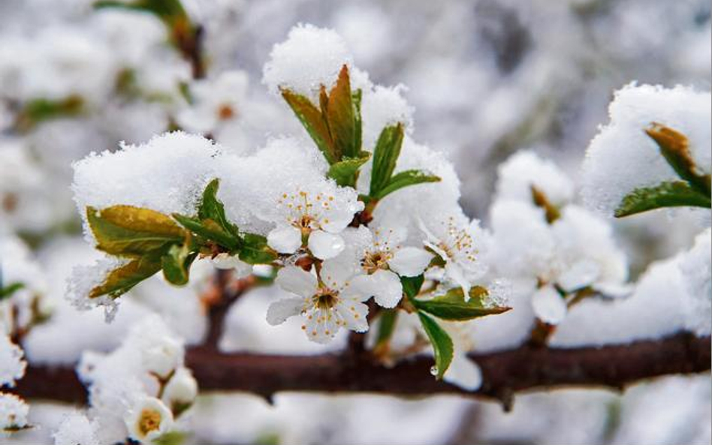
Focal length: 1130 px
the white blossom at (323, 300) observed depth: 26.1 centimeters
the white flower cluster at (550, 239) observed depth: 33.6 centimeters
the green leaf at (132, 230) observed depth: 24.6 centimeters
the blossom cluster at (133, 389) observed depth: 30.3 centimeters
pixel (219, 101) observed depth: 41.0 centimeters
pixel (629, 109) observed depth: 27.5 centimeters
